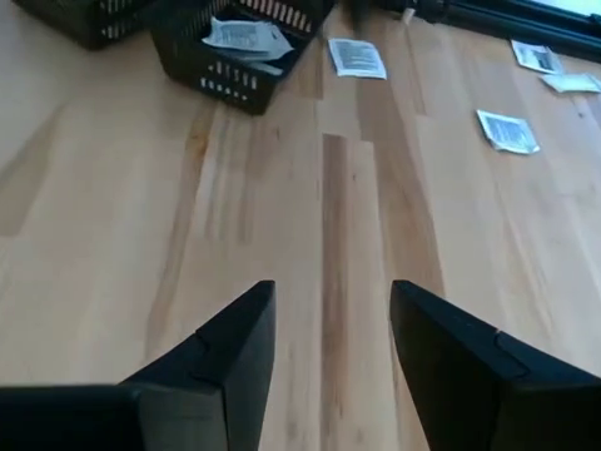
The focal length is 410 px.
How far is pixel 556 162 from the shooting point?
385mm

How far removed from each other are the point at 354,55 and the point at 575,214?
0.817 feet

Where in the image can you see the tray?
[237,50]

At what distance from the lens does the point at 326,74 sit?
37.7cm

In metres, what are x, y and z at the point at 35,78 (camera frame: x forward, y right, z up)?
(0.297, -0.196, 0.109)

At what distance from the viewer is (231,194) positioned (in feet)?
0.93

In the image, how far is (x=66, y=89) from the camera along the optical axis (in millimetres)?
298

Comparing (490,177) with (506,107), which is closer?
(490,177)

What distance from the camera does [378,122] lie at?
35.8 centimetres

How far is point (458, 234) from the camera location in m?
0.31

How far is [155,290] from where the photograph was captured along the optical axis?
9.25 inches

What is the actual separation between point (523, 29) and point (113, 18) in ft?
1.51

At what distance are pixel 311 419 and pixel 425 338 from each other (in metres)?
0.16

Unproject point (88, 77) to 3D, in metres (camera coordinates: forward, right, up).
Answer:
(0.309, -0.163, 0.114)

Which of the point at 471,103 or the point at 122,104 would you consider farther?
the point at 471,103

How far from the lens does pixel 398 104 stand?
0.38 meters

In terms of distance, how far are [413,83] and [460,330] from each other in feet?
1.22

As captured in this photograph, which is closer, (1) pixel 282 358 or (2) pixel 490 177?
(1) pixel 282 358
